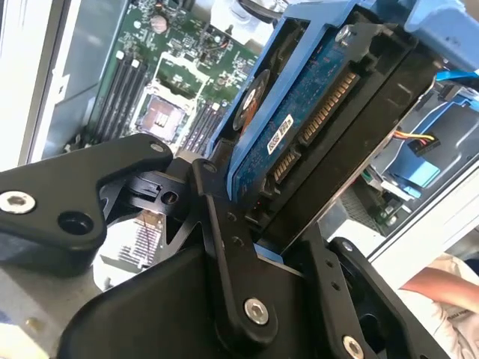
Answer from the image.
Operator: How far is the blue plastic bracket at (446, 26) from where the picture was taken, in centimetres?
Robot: 6.9 centimetres.
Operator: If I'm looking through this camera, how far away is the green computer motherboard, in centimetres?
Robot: 39.6 centimetres.
